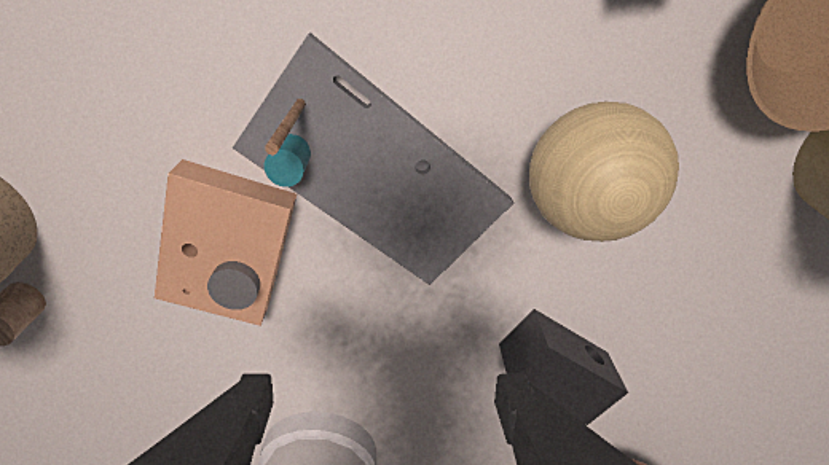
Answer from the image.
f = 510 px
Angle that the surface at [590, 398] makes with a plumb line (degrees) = 90 degrees
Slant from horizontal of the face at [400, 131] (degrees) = 0 degrees
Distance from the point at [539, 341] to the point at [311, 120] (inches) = 7.3 in
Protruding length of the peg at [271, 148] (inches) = 2.7 in
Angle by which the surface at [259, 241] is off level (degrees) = 0 degrees
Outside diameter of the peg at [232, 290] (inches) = 1.1 in
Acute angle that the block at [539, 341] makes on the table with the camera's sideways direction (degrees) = 35 degrees
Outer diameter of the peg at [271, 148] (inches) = 0.2 in
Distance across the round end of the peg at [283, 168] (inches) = 0.8 in
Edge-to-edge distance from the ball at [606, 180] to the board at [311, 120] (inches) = 0.7 in
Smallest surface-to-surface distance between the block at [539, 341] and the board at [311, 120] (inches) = 2.7 in
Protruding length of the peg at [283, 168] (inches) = 1.0 in
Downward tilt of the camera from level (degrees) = 62 degrees
